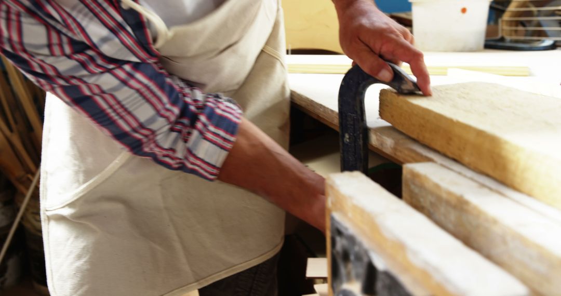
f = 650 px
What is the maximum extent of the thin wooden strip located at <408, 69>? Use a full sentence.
Lengthwise, the thin wooden strip located at <408, 69> comes in at around 43.2 cm.
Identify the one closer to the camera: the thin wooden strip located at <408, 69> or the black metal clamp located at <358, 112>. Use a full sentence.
Looking at the thin wooden strip located at <408, 69> and the black metal clamp located at <358, 112>, what sits nearer the lens is the black metal clamp.
